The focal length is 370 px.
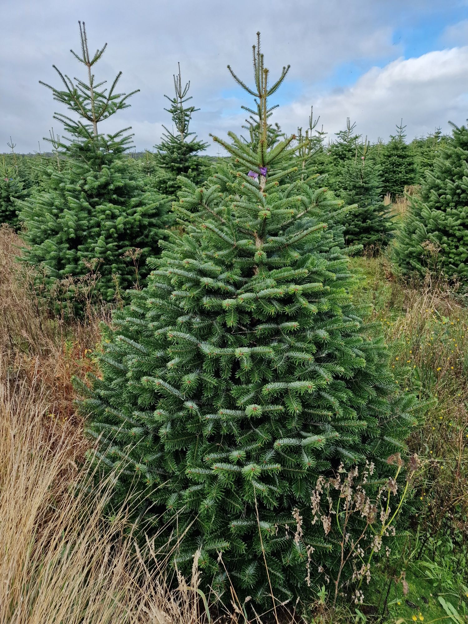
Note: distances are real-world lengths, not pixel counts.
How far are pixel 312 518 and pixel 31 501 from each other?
1.54 m

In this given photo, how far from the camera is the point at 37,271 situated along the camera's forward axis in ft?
17.3

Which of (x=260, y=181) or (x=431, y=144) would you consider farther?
(x=431, y=144)

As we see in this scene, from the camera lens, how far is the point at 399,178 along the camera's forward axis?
588 inches

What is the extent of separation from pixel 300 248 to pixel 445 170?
19.3ft

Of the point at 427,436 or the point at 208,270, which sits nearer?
the point at 208,270

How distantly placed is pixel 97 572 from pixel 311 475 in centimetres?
124

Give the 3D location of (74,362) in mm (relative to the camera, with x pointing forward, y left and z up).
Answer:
(4016, 1746, -550)

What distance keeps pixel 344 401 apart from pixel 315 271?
77cm

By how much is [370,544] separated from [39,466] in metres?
2.08

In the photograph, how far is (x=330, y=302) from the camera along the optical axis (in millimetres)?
2217

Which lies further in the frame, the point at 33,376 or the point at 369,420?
the point at 33,376

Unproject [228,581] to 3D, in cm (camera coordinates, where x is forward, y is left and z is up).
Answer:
(197, 3, -144)

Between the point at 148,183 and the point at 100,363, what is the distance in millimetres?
4694

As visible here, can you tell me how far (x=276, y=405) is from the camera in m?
1.94

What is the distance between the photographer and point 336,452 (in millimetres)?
2086

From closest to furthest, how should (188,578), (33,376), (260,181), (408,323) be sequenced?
(188,578) < (260,181) < (33,376) < (408,323)

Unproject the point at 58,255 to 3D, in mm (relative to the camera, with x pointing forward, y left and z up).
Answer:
(5285, 2522, 814)

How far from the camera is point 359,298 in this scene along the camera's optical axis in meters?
6.00

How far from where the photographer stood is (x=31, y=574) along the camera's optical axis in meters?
1.61

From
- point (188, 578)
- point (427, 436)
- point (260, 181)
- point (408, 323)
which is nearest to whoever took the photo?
point (188, 578)

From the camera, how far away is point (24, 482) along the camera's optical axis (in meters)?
2.05

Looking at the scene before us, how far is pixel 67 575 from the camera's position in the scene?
1.66 meters
